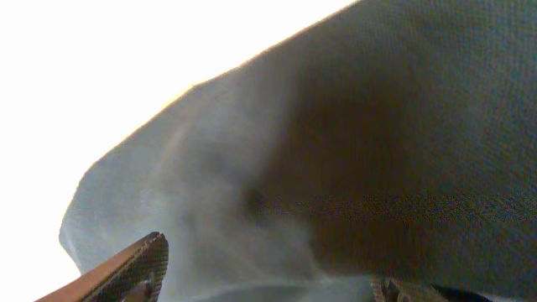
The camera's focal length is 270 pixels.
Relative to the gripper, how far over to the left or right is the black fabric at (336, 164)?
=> right: 26 mm
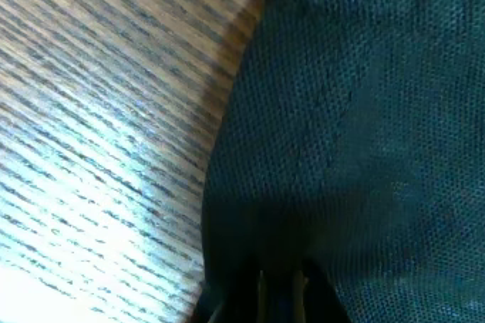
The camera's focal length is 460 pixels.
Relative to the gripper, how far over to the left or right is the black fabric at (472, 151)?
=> right: 39 mm
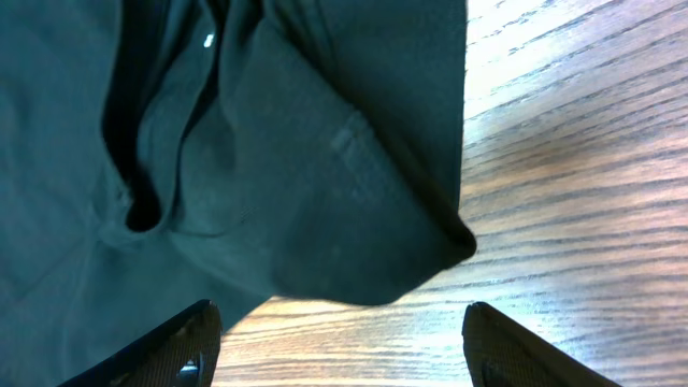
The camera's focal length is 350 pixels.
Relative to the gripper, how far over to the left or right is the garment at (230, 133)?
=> left: 42 mm
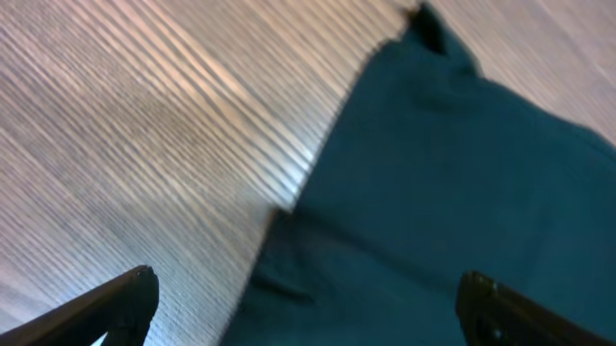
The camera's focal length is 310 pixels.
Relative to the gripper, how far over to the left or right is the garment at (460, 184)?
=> right: 107 mm
